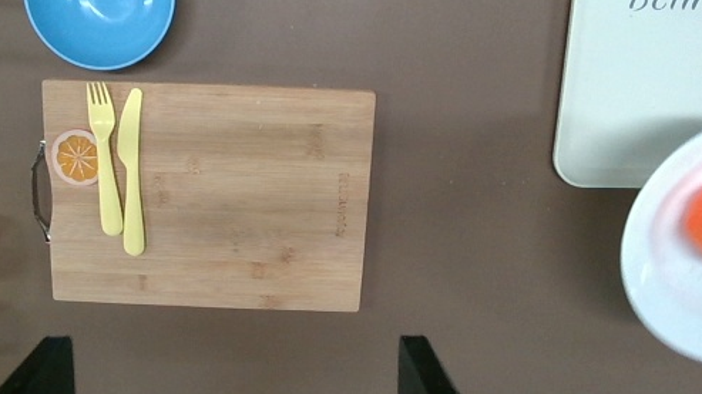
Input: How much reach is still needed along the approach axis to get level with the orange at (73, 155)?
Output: Roughly 391mm.
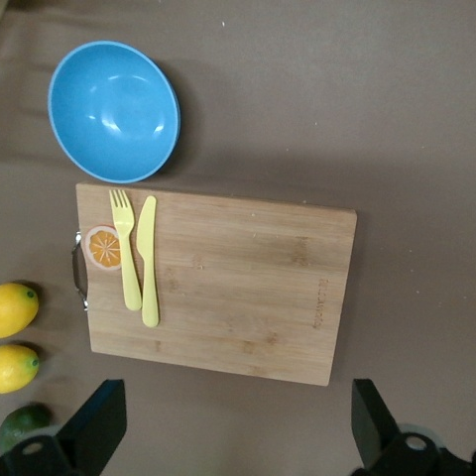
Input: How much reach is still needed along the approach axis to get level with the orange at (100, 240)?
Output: Roughly 309mm.
